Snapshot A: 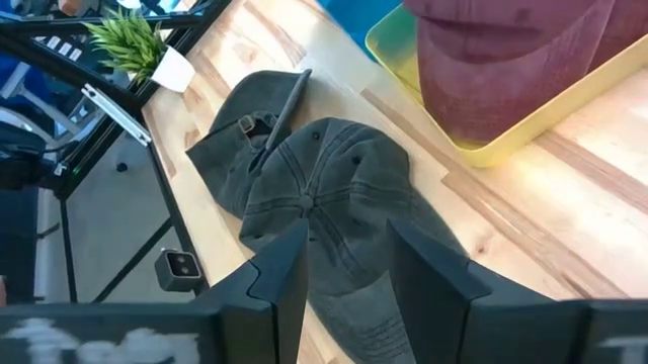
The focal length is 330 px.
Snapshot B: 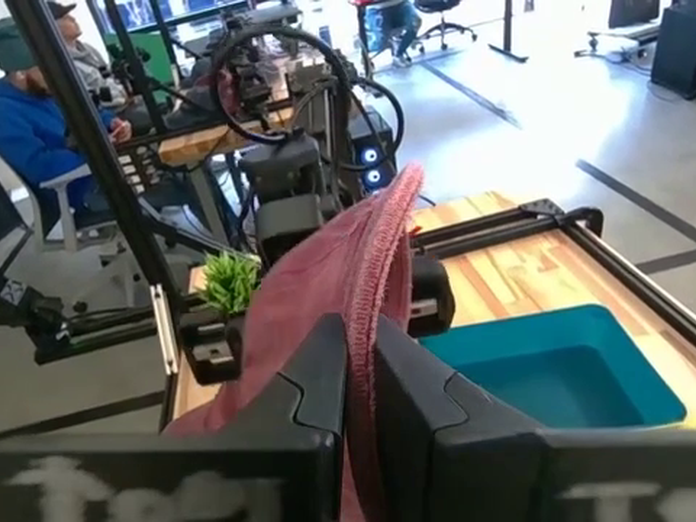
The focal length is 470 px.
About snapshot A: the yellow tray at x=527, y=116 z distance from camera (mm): 276
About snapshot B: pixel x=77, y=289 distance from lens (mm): 2503
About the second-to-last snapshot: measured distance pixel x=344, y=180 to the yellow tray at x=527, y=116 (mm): 170
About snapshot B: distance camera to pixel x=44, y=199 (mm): 1895
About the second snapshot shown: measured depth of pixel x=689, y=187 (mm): 2530
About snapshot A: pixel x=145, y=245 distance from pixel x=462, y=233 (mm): 1958
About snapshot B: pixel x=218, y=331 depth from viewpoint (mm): 314
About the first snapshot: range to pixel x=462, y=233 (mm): 309
